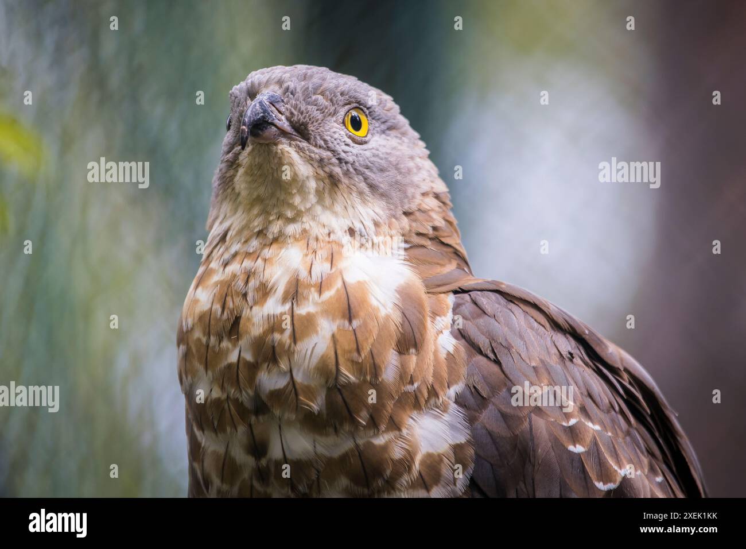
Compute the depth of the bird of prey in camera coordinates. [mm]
244 mm.

